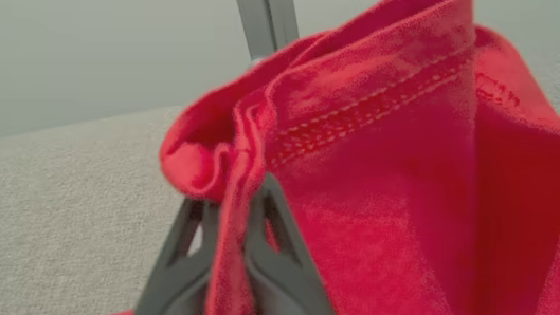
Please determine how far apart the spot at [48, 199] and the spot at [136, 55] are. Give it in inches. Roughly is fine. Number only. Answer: 18
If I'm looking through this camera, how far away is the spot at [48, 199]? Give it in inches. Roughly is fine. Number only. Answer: 13
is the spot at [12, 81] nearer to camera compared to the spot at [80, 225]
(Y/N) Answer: N
